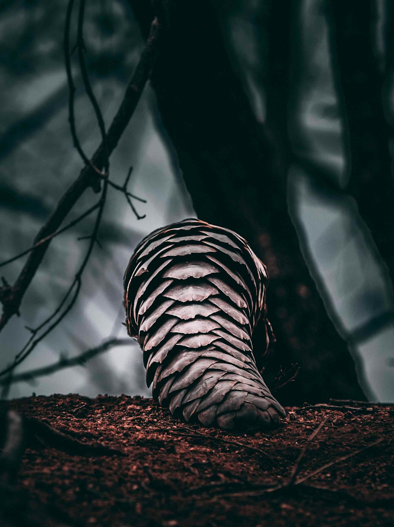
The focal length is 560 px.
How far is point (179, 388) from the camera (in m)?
1.16
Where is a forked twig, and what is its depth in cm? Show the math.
Position in the image: (303, 452)
Opposite edges: (286, 485), (326, 416)
Apparent size = √((326 - 286)² + (485 - 416)²) = 80 px
Actual size ≈ 12.3 cm
Depth = focal length × actual size / apparent size = 560 × 12.3 / 80 = 86.1 cm
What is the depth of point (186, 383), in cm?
115.1
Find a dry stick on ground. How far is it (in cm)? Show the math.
Position in the image: (302, 478)
Opposite edges: (214, 497), (384, 440)
Apparent size = √((384 - 214)² + (497 - 440)²) = 179 px
Actual size ≈ 26.4 cm
Depth = focal length × actual size / apparent size = 560 × 26.4 / 179 = 82.6 cm
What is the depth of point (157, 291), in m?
1.33
